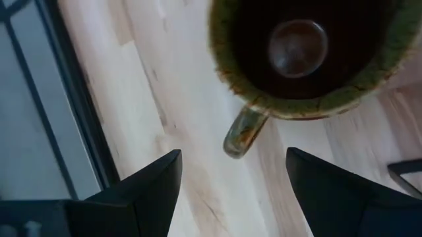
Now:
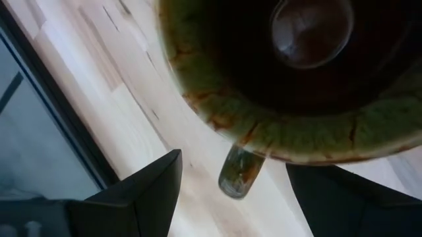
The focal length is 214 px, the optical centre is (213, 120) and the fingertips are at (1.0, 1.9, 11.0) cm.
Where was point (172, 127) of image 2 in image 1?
[167, 89]
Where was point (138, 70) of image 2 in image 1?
[150, 33]
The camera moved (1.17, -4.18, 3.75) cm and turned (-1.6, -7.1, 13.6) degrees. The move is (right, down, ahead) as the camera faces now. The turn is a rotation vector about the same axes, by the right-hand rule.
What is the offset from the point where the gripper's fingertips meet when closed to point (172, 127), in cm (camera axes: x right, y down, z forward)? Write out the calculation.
Match in image 1: (167, 89)
Lens distortion: small
With the camera's turn undone = (167, 89) rotated by (1.6, 7.1, -13.6) degrees = (187, 92)
Disparity in y = 92 − 127 = -35 px
Pixels from centre = 92 − 120 = -28 px
Depth = (focal length × move down − pixels from centre × move ahead) ÷ disparity = (214 × (-4.18) − (-28) × 3.75) ÷ (-35) = (-894.52 − (-105)) ÷ (-35) = -789.52 ÷ (-35) = 22.6 cm
Right of the camera = (x − centre x) × depth ÷ focal length = (172 − 213) × 22.6 ÷ 214 = -4.3 cm
Down from the camera = (y − centre y) × depth ÷ focal length = (127 − 120) × 22.6 ÷ 214 = 0.7 cm
Offset = (right, down, depth) − fingertips = (-4.3, 0.7, 22.6) − (1.0, 1.9, 11.0) = (-5.3, -1.2, 11.6) cm
Between the fingers? no
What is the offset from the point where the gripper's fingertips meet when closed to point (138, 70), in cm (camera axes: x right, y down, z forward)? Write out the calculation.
Match in image 1: (150, 33)
Lens distortion: small
With the camera's turn undone = (150, 33) rotated by (1.6, 7.1, -13.6) degrees = (158, 43)
Disparity in y = 43 − 70 = -27 px
Pixels from centre = 43 − 120 = -77 px
Depth = (focal length × move down − pixels from centre × move ahead) ÷ disparity = (214 × (-4.18) − (-77) × 3.75) ÷ (-27) = (-894.52 − (-288.75)) ÷ (-27) = -605.77 ÷ (-27) = 22.4 cm
Right of the camera = (x − centre x) × depth ÷ focal length = (138 − 213) × 22.4 ÷ 214 = -7.9 cm
Down from the camera = (y − centre y) × depth ÷ focal length = (70 − 120) × 22.4 ÷ 214 = -5.2 cm
Offset = (right, down, depth) − fingertips = (-7.9, -5.2, 22.4) − (1.0, 1.9, 11.0) = (-8.9, -7.1, 11.4) cm
Between the fingers? no
